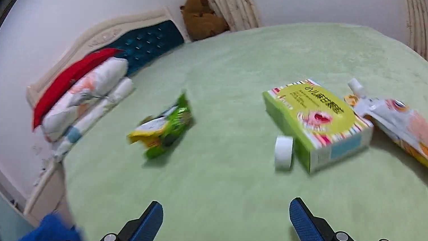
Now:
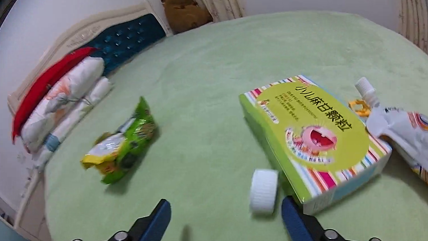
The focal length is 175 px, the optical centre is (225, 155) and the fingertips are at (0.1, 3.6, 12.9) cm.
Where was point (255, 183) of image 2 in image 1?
[278, 146]
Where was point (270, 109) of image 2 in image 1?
[287, 101]
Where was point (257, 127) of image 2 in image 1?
[277, 113]
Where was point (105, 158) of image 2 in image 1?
[153, 133]
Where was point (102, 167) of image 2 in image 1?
[148, 141]
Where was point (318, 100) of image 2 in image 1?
[321, 96]
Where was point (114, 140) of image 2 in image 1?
[158, 121]
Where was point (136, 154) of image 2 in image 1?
[175, 136]
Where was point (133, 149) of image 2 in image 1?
[174, 131]
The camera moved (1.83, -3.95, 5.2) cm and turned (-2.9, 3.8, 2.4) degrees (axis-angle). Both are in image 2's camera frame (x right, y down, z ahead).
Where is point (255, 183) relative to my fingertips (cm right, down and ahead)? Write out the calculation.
In image 1: (278, 146)
Lens distortion: small
With the camera's turn undone = (278, 146) rotated by (2.9, -3.8, -2.4) degrees = (265, 135)
Disparity in y = 135 − 183 = -48 px
Pixels from centre = 135 − 155 = -20 px
Depth = (focal length × move down − pixels from centre × move ahead) / disparity = (175 × (-3.95) − (-20) × 5.2) / (-48) = (-691.25 − (-104)) / (-48) = -587.25 / (-48) = 12.2 cm
Right of the camera = (x − centre x) × depth / focal length = (255 − 225) × 12.2 / 175 = 2.1 cm
Down from the camera = (y − centre y) × depth / focal length = (183 − 155) × 12.2 / 175 = 2.0 cm
Offset = (right, down, depth) − fingertips = (2.1, 2.0, 12.2) − (0.1, 3.6, 12.9) = (2.0, -1.6, -0.7) cm
Between the fingers? no
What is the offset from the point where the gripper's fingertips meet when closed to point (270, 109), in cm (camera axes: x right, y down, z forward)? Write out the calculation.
In image 1: (287, 101)
Lens distortion: too large to triangulate
Depth by eye ≈ 15.2 cm
Right of the camera ≈ 4.1 cm
Down from the camera ≈ -4.3 cm
Offset = (right, down, depth) − fingertips = (4.1, -4.3, 15.2) − (0.1, 3.6, 12.9) = (4.0, -7.9, 2.3) cm
Between the fingers? no
